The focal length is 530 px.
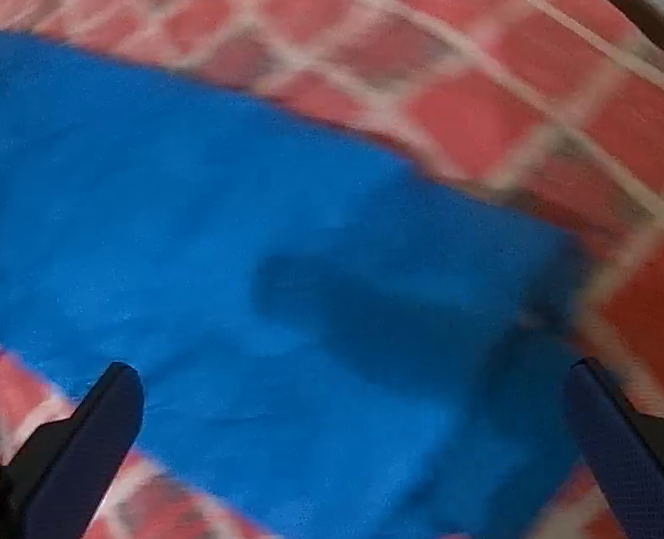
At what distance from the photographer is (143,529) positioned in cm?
18.0

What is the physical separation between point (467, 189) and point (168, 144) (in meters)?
0.13

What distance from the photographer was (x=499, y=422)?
134mm

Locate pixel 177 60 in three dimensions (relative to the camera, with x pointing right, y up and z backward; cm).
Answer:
(-8.1, 10.7, -24.9)

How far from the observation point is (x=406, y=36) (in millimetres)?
209

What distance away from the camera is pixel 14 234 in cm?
22.8

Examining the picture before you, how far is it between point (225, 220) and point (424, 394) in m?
0.10

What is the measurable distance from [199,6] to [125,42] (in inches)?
2.03

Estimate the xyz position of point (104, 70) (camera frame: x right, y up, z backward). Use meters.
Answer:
(-0.125, 0.105, -0.251)

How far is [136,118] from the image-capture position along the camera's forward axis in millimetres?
226

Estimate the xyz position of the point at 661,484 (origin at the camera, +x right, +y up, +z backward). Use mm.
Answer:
(51, -36, -66)

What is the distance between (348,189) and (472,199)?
0.04 m

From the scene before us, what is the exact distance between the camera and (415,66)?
0.20 meters

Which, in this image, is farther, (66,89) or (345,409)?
(66,89)

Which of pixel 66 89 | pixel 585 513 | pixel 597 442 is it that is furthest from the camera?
pixel 66 89

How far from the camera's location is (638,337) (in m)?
0.15

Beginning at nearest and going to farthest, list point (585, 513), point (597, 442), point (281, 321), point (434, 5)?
point (597, 442) < point (585, 513) < point (281, 321) < point (434, 5)

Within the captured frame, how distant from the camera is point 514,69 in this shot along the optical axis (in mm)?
189

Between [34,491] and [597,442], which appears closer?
[34,491]

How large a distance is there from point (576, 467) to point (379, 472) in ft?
0.19

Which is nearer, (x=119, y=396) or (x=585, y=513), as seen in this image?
(x=119, y=396)

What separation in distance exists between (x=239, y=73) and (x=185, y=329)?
12.1cm

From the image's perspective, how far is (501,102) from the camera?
0.612ft
